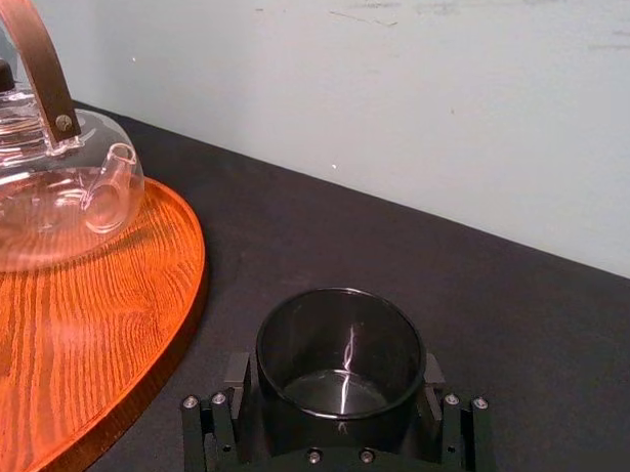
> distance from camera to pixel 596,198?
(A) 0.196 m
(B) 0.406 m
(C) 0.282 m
C
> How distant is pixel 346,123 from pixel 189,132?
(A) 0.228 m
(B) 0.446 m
A
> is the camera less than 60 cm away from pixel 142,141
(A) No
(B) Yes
B
